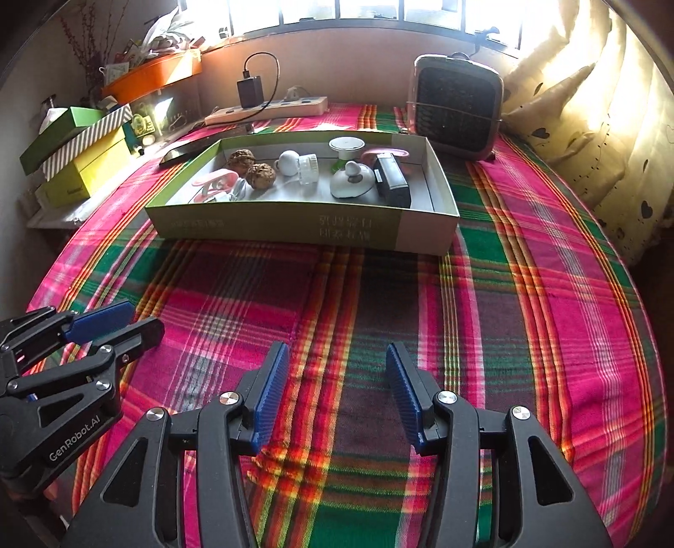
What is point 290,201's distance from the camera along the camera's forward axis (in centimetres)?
15.2

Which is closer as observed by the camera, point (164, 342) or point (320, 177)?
point (164, 342)

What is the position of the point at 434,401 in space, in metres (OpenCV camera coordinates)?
(0.033, 0.039, 0.075)

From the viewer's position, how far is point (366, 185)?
0.20 meters

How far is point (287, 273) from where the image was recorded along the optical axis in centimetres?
16.6

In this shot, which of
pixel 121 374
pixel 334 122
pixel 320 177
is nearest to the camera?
pixel 121 374

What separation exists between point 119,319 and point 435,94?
375mm

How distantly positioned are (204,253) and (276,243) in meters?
0.06

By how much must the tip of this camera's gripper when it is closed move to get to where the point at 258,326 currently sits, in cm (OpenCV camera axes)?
(-4.5, -1.2, 1.3)

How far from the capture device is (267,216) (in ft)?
0.53

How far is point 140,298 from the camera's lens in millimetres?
158

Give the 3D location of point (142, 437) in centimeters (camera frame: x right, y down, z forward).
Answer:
(-5.6, 4.5, 5.0)

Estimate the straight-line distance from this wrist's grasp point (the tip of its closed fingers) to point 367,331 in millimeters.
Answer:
22

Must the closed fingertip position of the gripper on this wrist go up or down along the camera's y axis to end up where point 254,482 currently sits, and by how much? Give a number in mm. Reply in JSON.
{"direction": "down", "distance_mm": 55}

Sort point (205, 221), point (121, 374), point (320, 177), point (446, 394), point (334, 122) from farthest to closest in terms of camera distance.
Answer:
1. point (334, 122)
2. point (320, 177)
3. point (205, 221)
4. point (121, 374)
5. point (446, 394)

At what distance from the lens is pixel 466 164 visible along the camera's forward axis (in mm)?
269

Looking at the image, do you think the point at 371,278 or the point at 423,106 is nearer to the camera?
the point at 371,278

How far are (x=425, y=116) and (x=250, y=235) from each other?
252 mm

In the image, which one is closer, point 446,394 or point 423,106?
point 446,394

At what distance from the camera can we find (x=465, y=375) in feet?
0.39

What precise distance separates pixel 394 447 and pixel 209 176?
0.26 meters

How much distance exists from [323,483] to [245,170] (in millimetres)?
271

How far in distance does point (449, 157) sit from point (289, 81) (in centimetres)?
46.0

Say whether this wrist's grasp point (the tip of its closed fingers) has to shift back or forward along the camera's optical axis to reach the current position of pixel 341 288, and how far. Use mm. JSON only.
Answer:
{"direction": "forward", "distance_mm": 29}

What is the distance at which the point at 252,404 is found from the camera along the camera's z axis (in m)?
0.07

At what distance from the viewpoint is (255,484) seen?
88 millimetres

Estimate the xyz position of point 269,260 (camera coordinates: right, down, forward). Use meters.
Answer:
(-0.045, -0.015, 0.174)
